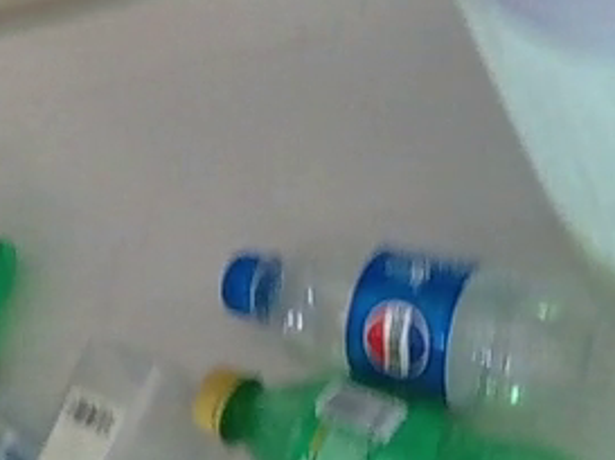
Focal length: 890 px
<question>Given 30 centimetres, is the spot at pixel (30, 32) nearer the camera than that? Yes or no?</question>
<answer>No.</answer>
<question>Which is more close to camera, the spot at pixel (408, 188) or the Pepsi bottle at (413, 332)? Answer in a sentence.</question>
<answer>In this photo, of the spot at pixel (408, 188) and the Pepsi bottle at (413, 332), the one closer to the camera is the Pepsi bottle at (413, 332).</answer>
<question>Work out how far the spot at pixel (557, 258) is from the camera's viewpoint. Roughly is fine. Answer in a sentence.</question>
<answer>The camera sees the spot at pixel (557, 258) at a depth of 40 centimetres.</answer>
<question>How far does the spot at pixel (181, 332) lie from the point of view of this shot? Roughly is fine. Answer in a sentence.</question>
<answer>The distance between the lens and the spot at pixel (181, 332) is 45 centimetres.</answer>
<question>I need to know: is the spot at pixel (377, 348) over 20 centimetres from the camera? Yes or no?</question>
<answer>Yes.</answer>
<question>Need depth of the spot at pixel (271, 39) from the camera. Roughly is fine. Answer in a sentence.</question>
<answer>In camera coordinates, the spot at pixel (271, 39) has a depth of 52 centimetres.</answer>
